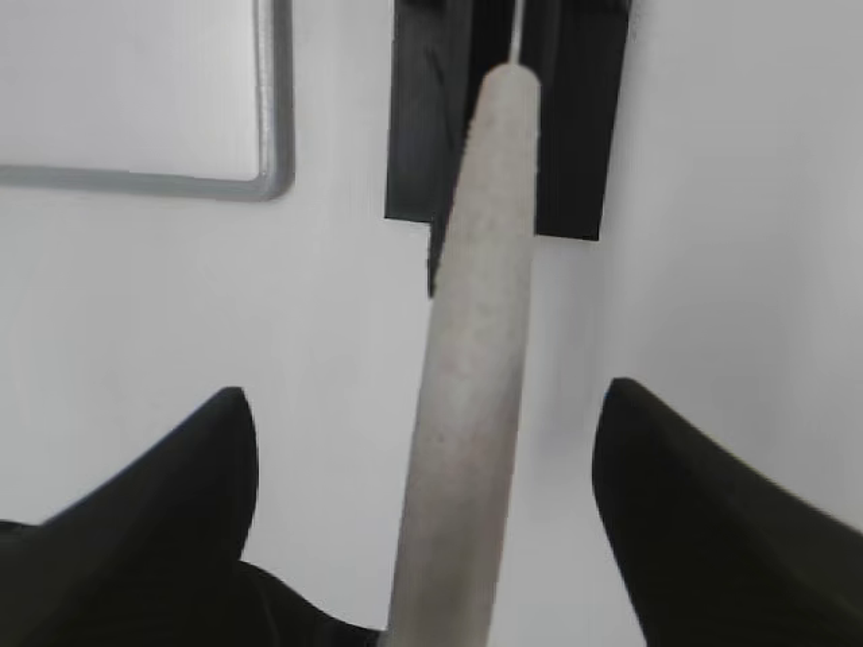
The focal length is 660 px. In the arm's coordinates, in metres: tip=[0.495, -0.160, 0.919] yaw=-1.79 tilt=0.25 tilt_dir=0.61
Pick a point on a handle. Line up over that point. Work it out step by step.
Handle: pixel (471, 336)
Spot straight below the gripper: (427, 437)
Error right in the image ≈ 0.009 m
Error up in the image ≈ 0.024 m
Image right, in the arm's axes = (cos(yaw), sin(yaw)) = (cos(-1.79), sin(-1.79)) = (-0.217, -0.976)
Image up, in the arm's axes = (-sin(yaw), cos(yaw)) = (0.976, -0.217)
Move = error right * image right + error up * image up = 0.009 * (-0.217, -0.976) + 0.024 * (0.976, -0.217) = (0.021, -0.014) m
Goal = tip + move = (0.495, -0.160) + (0.021, -0.014) = (0.516, -0.174) m
Length of the move = sqrt(0.021^2 + (-0.014)^2) = 0.025 m
Lined up before moving (within 0.02 m)? 0.025 >= 0.02, so no
